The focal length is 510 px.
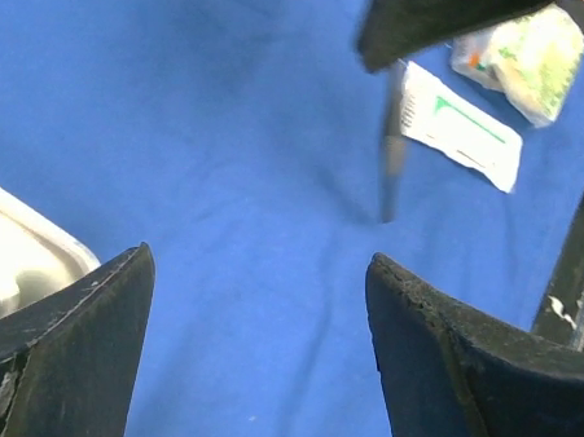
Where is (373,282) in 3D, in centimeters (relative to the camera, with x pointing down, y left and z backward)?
(1.7, -2.2, -14.0)

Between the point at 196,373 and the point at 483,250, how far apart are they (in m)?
0.243

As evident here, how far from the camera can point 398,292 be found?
0.380ft

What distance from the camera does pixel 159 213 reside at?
0.290 meters

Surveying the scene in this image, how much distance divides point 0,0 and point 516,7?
0.254 metres

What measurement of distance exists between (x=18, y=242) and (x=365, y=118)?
9.33 inches

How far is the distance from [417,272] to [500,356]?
0.303 m

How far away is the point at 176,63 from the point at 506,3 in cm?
18.4

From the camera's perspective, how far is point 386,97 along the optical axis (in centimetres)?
37.2

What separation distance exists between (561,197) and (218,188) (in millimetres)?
317

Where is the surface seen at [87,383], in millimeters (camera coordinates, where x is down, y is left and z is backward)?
(32, 40, -97)

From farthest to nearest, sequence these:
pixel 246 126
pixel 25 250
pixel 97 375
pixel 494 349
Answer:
pixel 246 126
pixel 25 250
pixel 97 375
pixel 494 349

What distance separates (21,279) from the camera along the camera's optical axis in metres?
0.254

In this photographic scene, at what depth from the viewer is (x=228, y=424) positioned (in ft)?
0.978

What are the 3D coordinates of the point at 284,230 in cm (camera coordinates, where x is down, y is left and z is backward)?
(0.8, 0.5, -32.5)

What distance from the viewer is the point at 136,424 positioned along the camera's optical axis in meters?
0.274

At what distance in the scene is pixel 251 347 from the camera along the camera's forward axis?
0.309m

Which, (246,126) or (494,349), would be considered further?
(246,126)

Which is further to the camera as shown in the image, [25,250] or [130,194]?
[130,194]

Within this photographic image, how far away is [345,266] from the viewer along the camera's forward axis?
0.344 m

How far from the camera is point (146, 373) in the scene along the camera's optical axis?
0.279 m

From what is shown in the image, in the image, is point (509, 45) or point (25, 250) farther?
point (509, 45)

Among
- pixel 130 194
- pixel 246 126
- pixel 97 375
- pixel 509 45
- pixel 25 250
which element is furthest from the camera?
pixel 509 45
